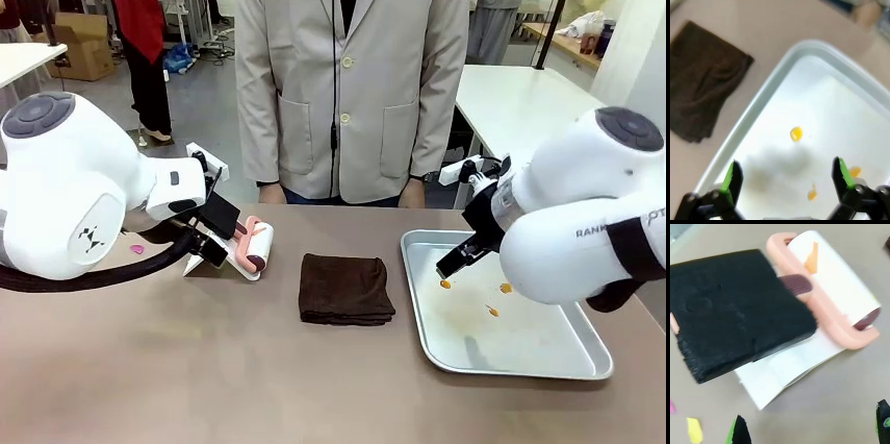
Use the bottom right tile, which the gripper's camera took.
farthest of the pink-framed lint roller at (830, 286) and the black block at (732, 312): the pink-framed lint roller
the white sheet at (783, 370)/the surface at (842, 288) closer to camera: the white sheet at (783, 370)
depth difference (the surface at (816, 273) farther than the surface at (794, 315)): 1.8 inches
